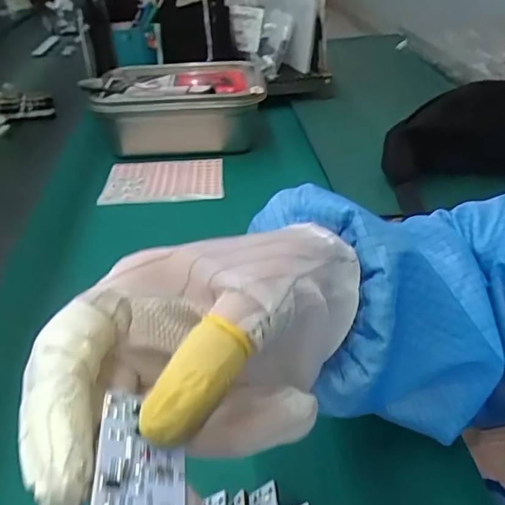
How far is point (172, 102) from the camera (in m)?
0.690
